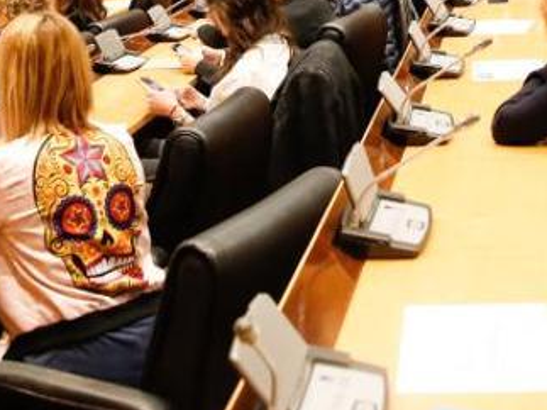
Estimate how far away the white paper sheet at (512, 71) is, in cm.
446.5
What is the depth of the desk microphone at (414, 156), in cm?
314.3
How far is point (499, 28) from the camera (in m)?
5.34
